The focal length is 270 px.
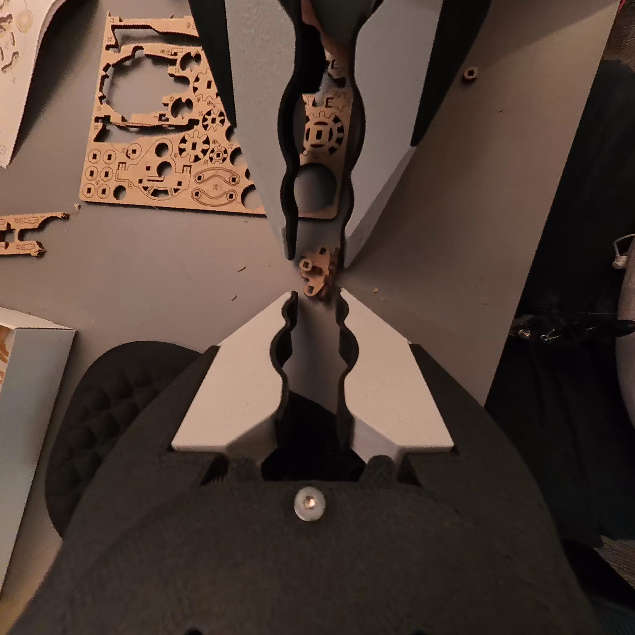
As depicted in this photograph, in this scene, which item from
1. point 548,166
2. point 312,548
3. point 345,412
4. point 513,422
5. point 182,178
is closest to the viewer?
point 312,548

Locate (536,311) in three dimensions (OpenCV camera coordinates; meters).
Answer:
(0.234, -0.006, 0.286)

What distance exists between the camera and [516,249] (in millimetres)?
142

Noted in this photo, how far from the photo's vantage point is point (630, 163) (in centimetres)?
24.9

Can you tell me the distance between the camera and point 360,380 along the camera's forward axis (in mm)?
81

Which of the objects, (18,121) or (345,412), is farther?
(18,121)

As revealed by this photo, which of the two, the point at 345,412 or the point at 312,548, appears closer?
the point at 312,548

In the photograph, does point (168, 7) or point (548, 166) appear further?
point (168, 7)

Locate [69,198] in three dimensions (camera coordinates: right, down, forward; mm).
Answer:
(-176, -85, 191)

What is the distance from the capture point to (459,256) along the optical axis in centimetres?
14.6

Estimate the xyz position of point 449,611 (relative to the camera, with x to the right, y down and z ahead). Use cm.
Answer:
(1.9, 4.2, 3.9)

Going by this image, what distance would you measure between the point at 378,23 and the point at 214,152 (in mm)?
122

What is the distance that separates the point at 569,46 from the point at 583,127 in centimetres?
17.0

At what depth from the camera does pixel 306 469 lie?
5.57 inches

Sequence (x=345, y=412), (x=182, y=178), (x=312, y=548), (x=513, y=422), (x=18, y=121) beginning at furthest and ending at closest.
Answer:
1. (x=513, y=422)
2. (x=18, y=121)
3. (x=182, y=178)
4. (x=345, y=412)
5. (x=312, y=548)

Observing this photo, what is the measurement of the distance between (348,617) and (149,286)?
189mm

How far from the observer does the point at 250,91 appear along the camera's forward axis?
102mm

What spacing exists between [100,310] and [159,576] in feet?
0.62

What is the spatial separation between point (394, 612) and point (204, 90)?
250 millimetres

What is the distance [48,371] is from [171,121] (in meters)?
0.18

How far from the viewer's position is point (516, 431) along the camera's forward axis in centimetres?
25.4

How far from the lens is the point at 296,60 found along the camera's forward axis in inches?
3.71

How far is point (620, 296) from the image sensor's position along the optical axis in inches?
9.18
